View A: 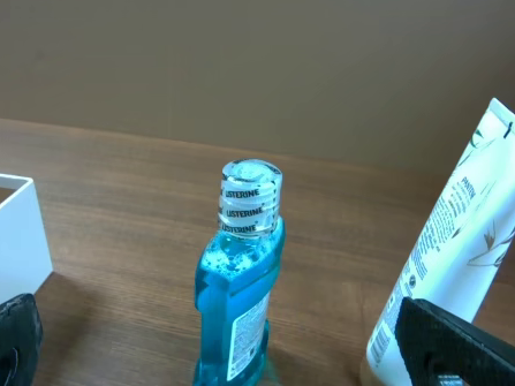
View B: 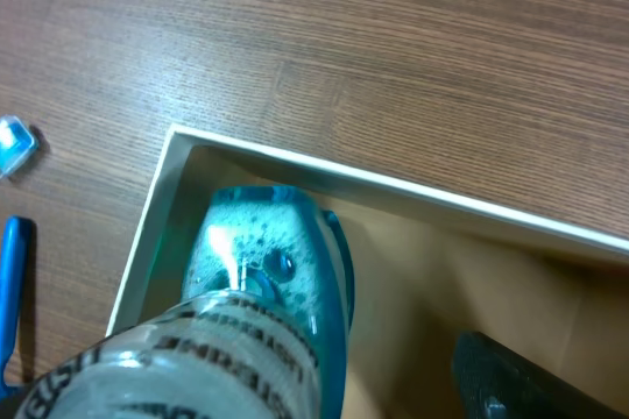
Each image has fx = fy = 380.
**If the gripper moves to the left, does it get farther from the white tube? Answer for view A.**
yes

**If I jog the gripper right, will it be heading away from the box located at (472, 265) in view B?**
no

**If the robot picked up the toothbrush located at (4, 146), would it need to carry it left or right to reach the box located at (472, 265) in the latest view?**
right

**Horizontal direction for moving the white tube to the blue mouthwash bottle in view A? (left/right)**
left

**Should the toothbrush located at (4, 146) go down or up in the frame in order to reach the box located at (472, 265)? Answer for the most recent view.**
down

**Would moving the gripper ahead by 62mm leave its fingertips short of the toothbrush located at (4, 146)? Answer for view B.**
yes

